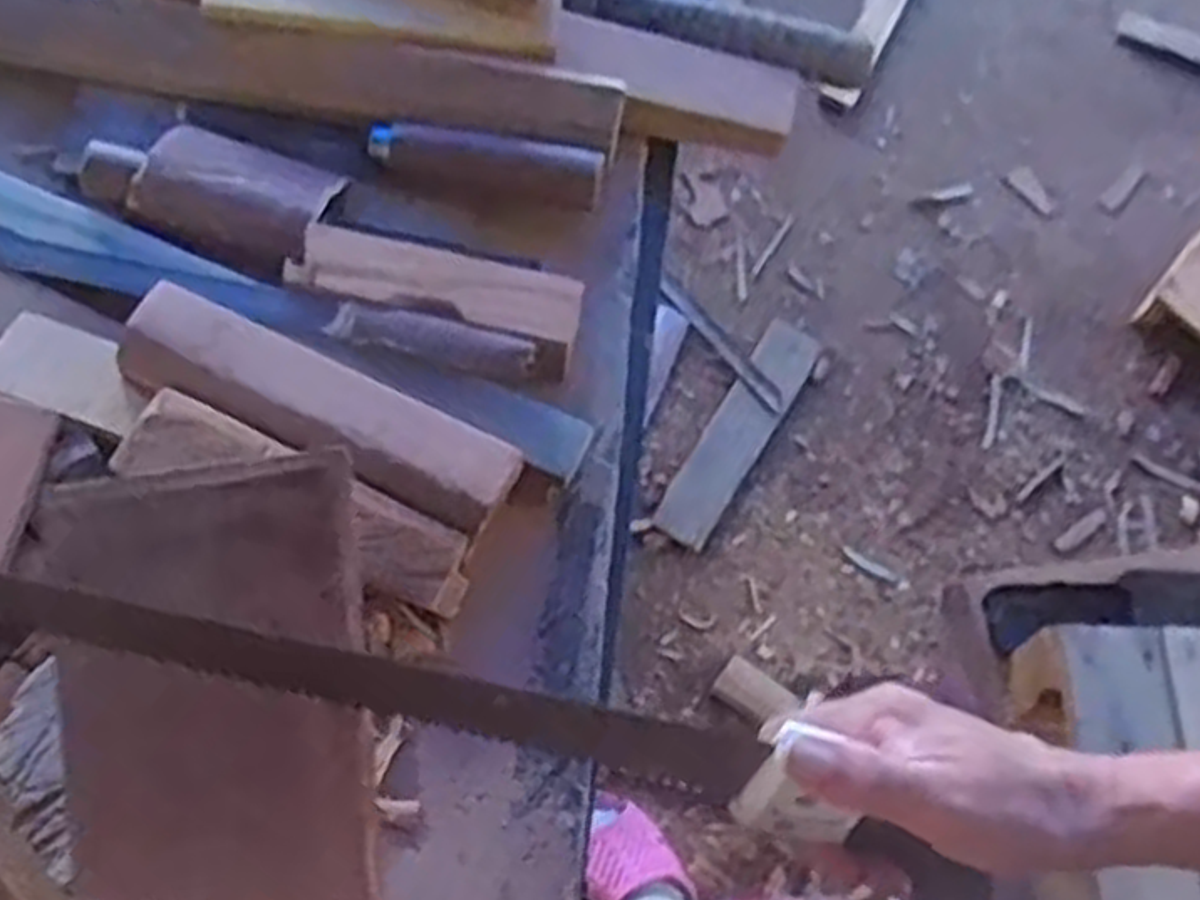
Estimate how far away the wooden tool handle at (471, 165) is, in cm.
69.1
